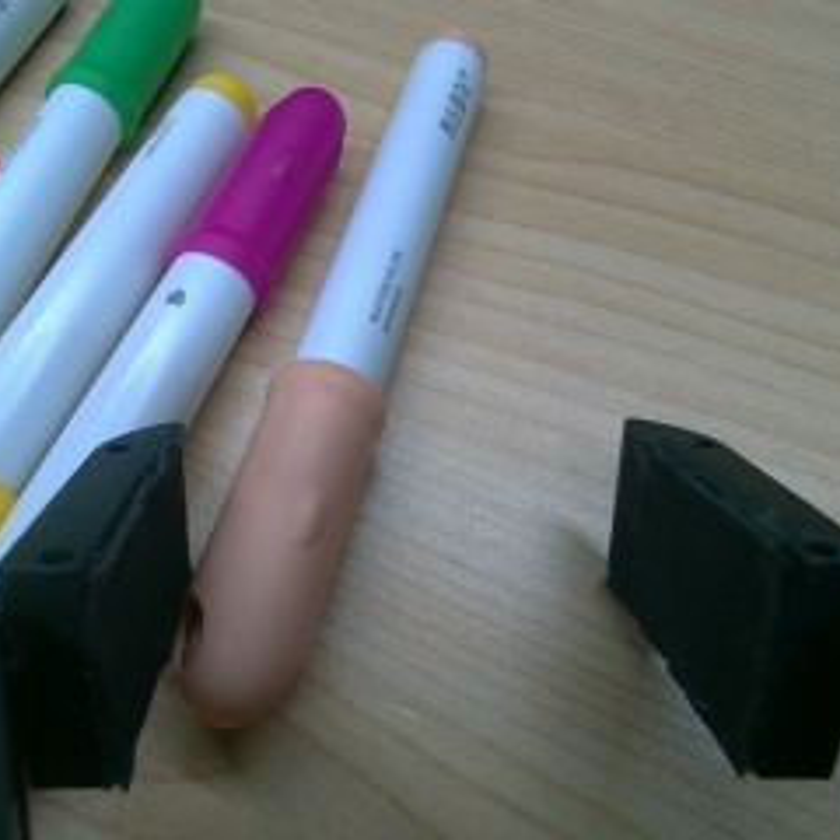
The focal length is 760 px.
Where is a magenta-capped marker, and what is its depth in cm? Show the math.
Pixel: (243, 232)
Opposite edges: (234, 164), (309, 216)
Size in the image = √((309 − 234)² + (216 − 164)²) = 91 px
Actual size ≈ 1.5 cm
Distance from the camera = focal length × actual size ÷ size in the image = 760 × 1.5 ÷ 91 = 12.5 cm
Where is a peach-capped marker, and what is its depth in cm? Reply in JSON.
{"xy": [274, 551], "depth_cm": 9.6}
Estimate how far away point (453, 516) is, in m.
0.11
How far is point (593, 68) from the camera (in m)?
0.17
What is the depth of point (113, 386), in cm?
10.7
